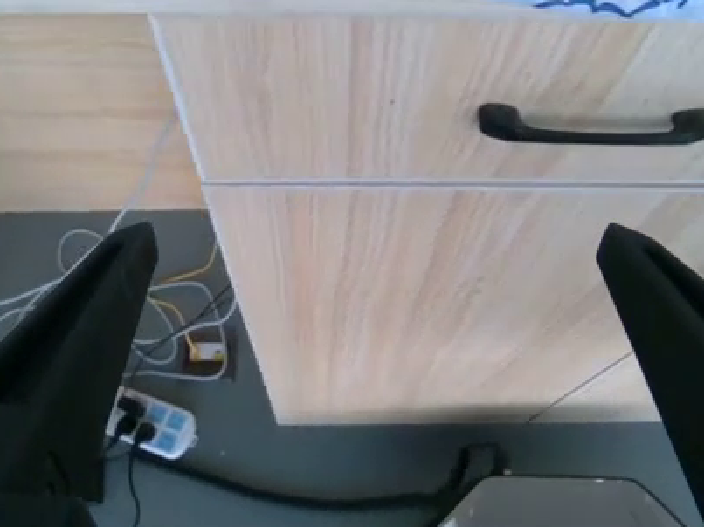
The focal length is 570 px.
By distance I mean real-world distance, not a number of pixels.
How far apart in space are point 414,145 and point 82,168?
0.885 meters

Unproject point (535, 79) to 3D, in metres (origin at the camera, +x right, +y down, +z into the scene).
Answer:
(0.093, -0.093, 0.295)

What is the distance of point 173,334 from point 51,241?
12.59 inches

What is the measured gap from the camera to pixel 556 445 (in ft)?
3.387

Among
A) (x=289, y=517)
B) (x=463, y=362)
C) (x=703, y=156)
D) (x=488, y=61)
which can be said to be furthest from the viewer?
(x=289, y=517)

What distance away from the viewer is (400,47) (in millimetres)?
275

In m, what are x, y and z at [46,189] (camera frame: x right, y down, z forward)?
(-0.580, -0.141, 1.093)

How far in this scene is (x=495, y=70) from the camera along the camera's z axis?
28.9 centimetres

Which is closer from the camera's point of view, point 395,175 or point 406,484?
point 395,175

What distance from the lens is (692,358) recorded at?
0.098 m

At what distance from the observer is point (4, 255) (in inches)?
43.63

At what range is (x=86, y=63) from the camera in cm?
84.3

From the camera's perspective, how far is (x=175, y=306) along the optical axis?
3.524 ft

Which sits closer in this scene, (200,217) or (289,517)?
(289,517)

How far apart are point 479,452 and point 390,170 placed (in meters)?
0.785

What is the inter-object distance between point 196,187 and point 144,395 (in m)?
0.390

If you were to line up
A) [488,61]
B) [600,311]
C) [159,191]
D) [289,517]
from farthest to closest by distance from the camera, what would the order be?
1. [159,191]
2. [289,517]
3. [600,311]
4. [488,61]

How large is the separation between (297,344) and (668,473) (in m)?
0.779

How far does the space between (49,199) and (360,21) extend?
1044 millimetres

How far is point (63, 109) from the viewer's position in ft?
3.014

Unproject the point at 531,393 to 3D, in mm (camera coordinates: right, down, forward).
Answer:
(260, 188, 848)

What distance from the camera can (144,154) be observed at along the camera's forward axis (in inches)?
39.87
